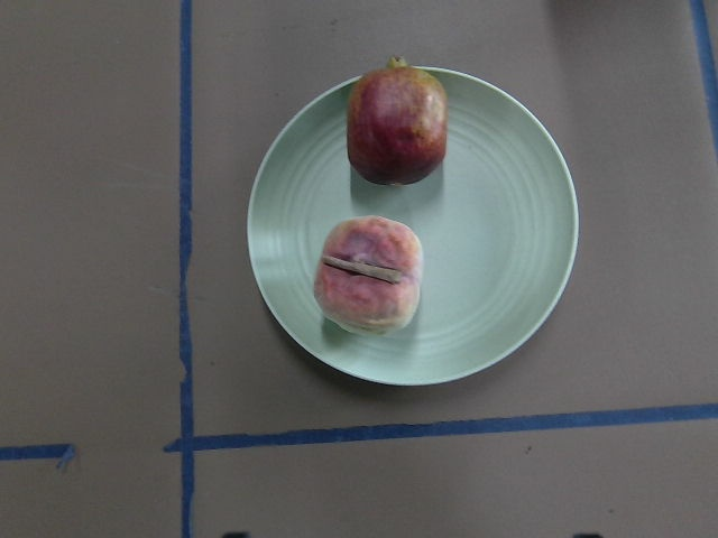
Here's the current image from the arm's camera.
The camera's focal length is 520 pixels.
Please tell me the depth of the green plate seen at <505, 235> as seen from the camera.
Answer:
374 millimeters
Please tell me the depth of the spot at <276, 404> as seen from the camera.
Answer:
382 millimeters
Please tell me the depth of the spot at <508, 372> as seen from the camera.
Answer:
367 millimeters
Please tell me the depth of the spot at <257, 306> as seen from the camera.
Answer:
394 millimeters
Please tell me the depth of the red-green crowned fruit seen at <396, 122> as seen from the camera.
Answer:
325 millimeters
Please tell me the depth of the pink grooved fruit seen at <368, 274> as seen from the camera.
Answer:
315 millimeters
